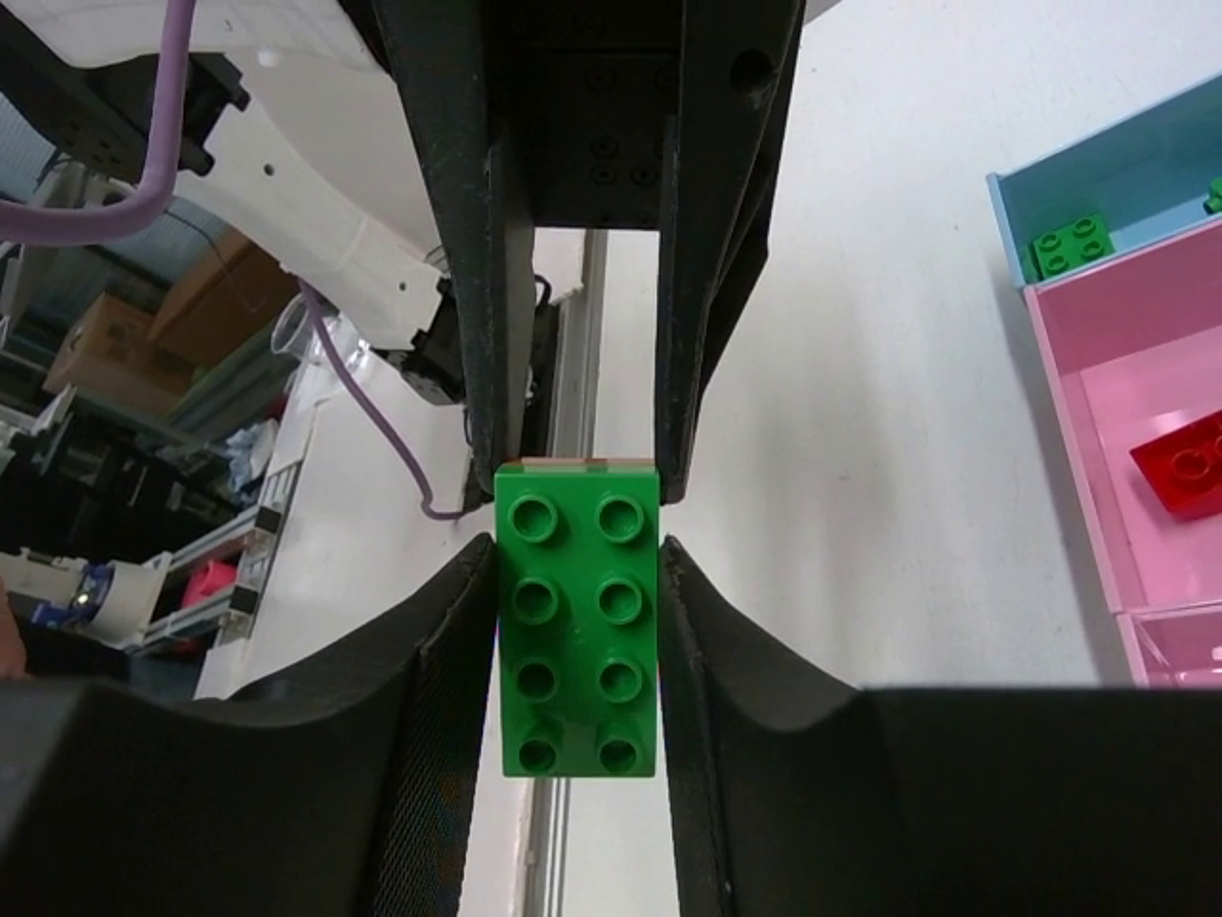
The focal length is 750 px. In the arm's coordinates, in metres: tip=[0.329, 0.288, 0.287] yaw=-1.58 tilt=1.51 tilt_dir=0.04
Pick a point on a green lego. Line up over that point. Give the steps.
Green lego: at (575, 520)
Going straight down, the gripper lands at: (579, 552)
Offset right in the picture ≈ 0.003 m
Offset up in the picture ≈ 0.003 m
Picture right, in the arm's axes = (cos(yaw), sin(yaw)) = (cos(-1.58), sin(-1.58)) = (-0.009, -1.000)
Picture up, in the arm's axes = (-sin(yaw), cos(yaw)) = (1.000, -0.009)
Move = offset right × picture right + offset up × picture up = 0.003 × (-0.009, -1.000) + 0.003 × (1.000, -0.009) = (0.003, -0.003) m
New position = tip + move = (0.329, 0.288) + (0.003, -0.003) = (0.332, 0.285) m
Length of the move = √(0.003² + (-0.003)²) = 0.004 m
Already lined up (within 0.02 m)? 0.004 < 0.02, so yes
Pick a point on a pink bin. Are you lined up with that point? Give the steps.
Pink bin: at (1127, 329)
Going straight down, the gripper lands at: (579, 552)
Offset right in the picture ≈ 0.118 m
Offset up in the picture ≈ 0.177 m
Picture right, in the arm's axes = (cos(yaw), sin(yaw)) = (cos(-1.58), sin(-1.58)) = (-0.009, -1.000)
Picture up, in the arm's axes = (-sin(yaw), cos(yaw)) = (1.000, -0.009)
Move = offset right × picture right + offset up × picture up = 0.118 × (-0.009, -1.000) + 0.177 × (1.000, -0.009) = (0.176, -0.120) m
New position = tip + move = (0.329, 0.288) + (0.176, -0.120) = (0.505, 0.168) m
Length of the move = √(0.176² + (-0.120)²) = 0.213 m
Lined up (within 0.02 m)? 0.213 ≥ 0.02, so no
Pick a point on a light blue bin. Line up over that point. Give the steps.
Light blue bin: at (1142, 172)
Going straight down, the gripper lands at: (579, 552)
Offset right in the picture ≈ 0.151 m
Offset up in the picture ≈ 0.249 m
Picture right, in the arm's axes = (cos(yaw), sin(yaw)) = (cos(-1.58), sin(-1.58)) = (-0.009, -1.000)
Picture up, in the arm's axes = (-sin(yaw), cos(yaw)) = (1.000, -0.009)
Move = offset right × picture right + offset up × picture up = 0.151 × (-0.009, -1.000) + 0.249 × (1.000, -0.009) = (0.248, -0.153) m
New position = tip + move = (0.329, 0.288) + (0.248, -0.153) = (0.577, 0.135) m
Length of the move = √(0.248² + (-0.153)²) = 0.291 m
Already lined up (within 0.02 m)? 0.291 ≥ 0.02, so no
